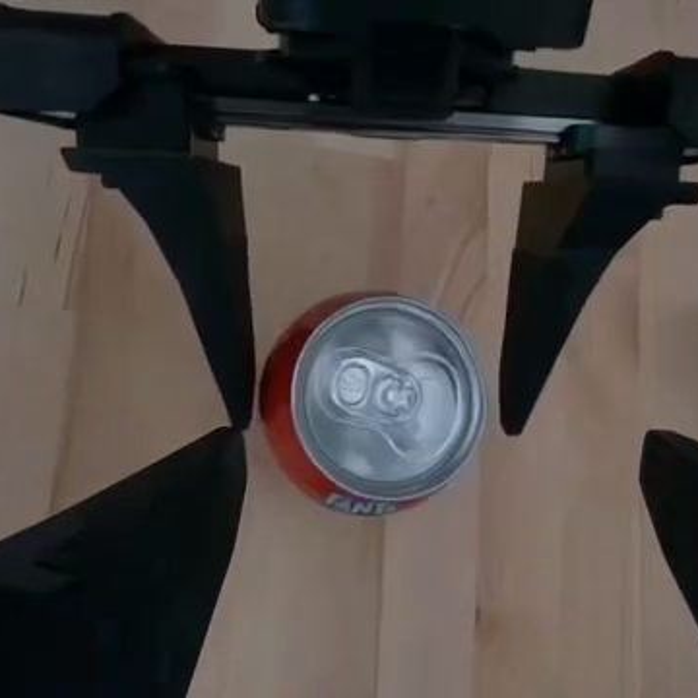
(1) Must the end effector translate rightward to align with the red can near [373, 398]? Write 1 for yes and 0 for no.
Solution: 0
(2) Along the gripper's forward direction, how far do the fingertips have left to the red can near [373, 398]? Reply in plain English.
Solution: To be level with the red can near [373, 398], the gripper must still advance 5.7 centimeters.
